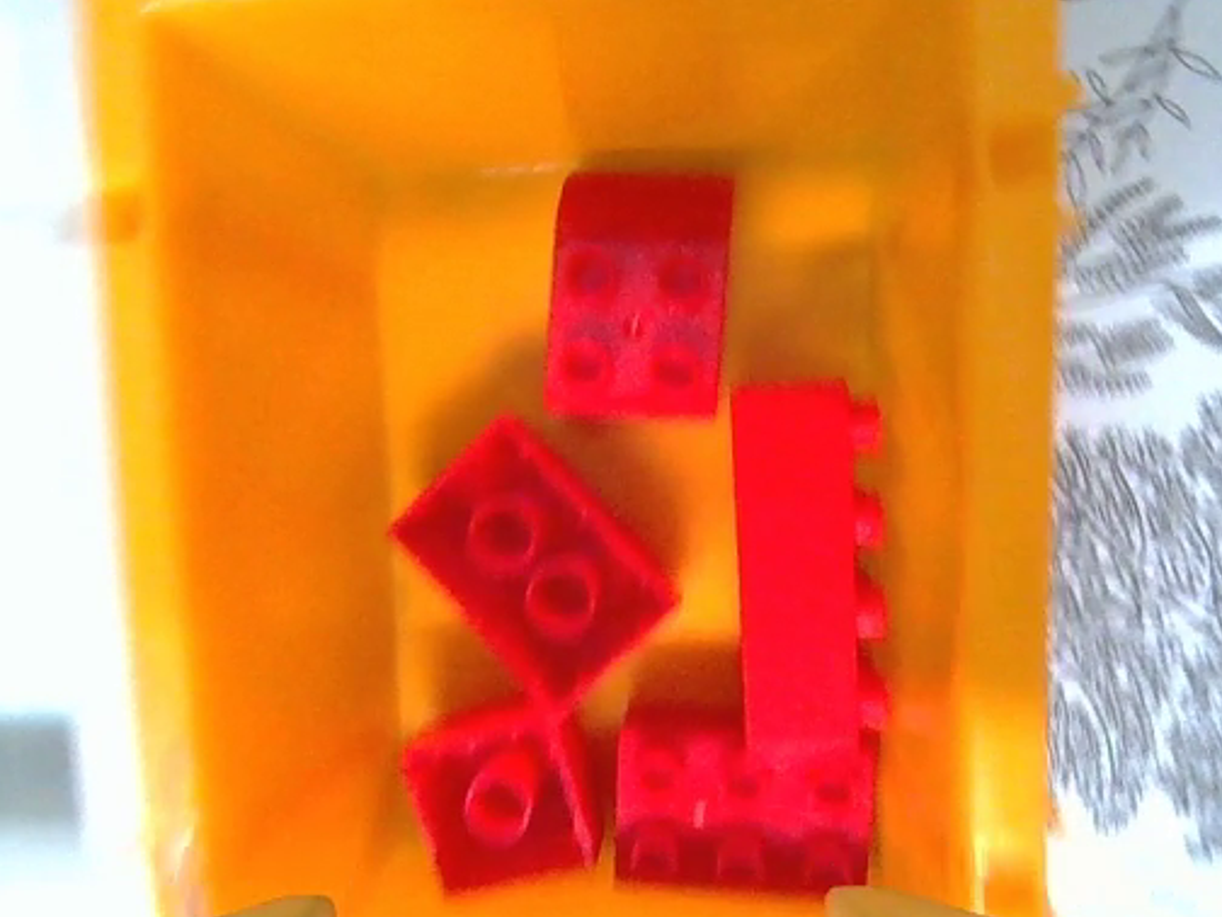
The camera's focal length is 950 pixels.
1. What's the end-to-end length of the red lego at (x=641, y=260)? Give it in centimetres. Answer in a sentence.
Lengthwise, the red lego at (x=641, y=260) comes in at around 4.4 cm.
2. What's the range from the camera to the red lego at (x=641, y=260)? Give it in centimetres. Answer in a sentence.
The red lego at (x=641, y=260) has a depth from the camera of 16.8 cm.
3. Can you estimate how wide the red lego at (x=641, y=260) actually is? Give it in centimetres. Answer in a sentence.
From the image, the width of the red lego at (x=641, y=260) is estimated at 3.1 cm.
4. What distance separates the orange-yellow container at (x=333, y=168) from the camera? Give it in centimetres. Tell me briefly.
The depth of the orange-yellow container at (x=333, y=168) is 17.2 cm.
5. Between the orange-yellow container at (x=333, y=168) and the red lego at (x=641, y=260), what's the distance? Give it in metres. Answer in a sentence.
In the real scene, the orange-yellow container at (x=333, y=168) and the red lego at (x=641, y=260) are separated by 0.059 m, point to point.
